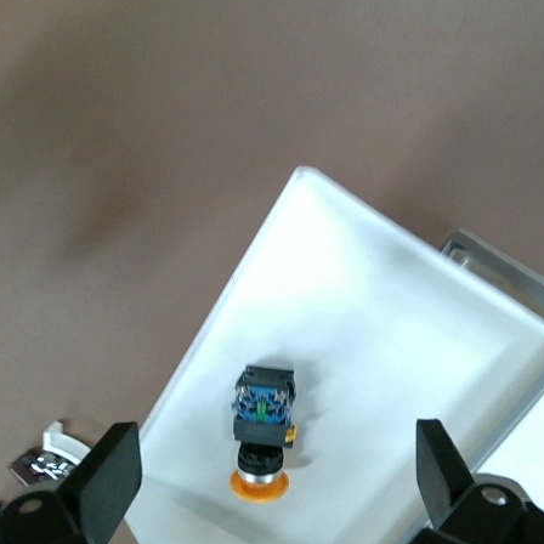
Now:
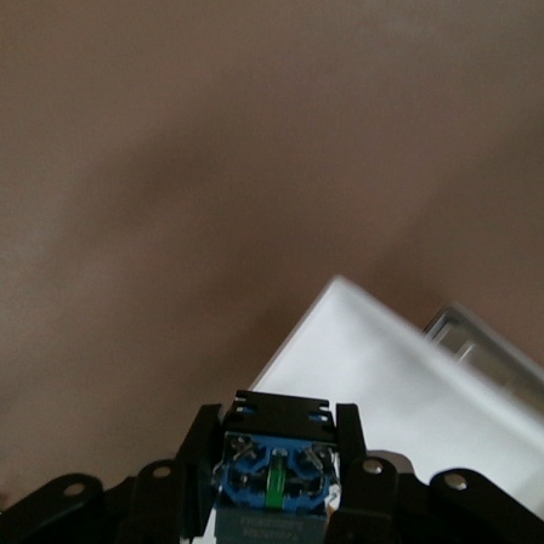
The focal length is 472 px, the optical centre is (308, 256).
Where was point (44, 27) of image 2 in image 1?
out of view
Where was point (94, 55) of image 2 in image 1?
[111, 13]
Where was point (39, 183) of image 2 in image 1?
[75, 136]
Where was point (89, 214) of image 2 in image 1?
[118, 160]
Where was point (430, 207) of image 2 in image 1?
[432, 126]
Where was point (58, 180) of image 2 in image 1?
[90, 131]
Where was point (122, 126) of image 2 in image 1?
[140, 76]
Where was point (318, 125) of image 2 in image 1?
[317, 56]
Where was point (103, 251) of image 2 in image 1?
[133, 193]
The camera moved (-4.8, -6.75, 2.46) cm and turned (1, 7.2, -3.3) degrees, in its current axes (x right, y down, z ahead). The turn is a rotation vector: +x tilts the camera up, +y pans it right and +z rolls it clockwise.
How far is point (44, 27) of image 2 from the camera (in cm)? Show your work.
Same point in image 1: out of view, so can't triangulate
Depth ≈ 41.0 cm
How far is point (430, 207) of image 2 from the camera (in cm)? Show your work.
Same point in image 1: (432, 126)
Lens distortion: small
Without the rotation = (432, 126) rotated by (-1, -7.2, 3.3) degrees = (377, 143)
Parallax in y = 143 - 207 = -64 px
Pixels from centre = 143 - 256 = -113 px
Depth = (focal length × move down - pixels from centre × move ahead) / parallax = (472 × (-6.75) - (-113) × 2.46) / (-64) = (-3186 - (-277.98)) / (-64) = -2908.02 / (-64) = 45.4 cm
